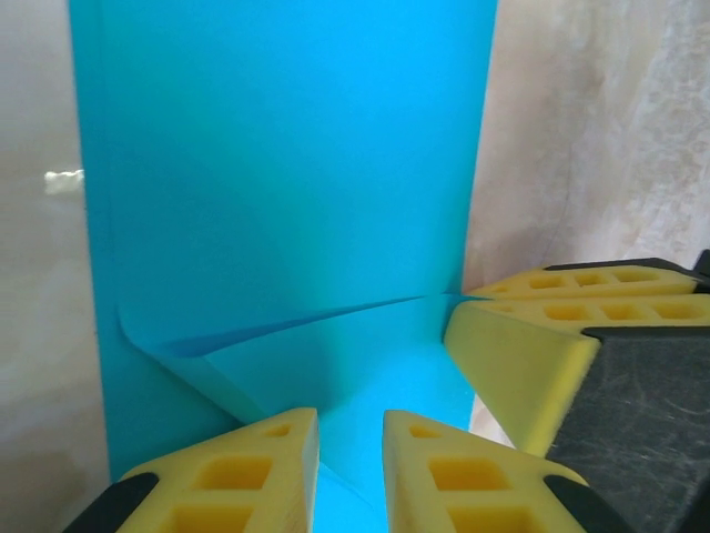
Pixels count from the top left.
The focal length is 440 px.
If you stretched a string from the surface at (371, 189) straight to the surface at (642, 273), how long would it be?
About 8 cm.
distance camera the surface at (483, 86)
About 12 cm.
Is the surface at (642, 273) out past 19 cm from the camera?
No.
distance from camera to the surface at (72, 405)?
About 6 cm.
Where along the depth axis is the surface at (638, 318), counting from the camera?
About 9 cm.
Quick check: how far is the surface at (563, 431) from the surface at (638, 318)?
About 3 cm.
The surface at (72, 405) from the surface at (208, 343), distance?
About 2 cm.
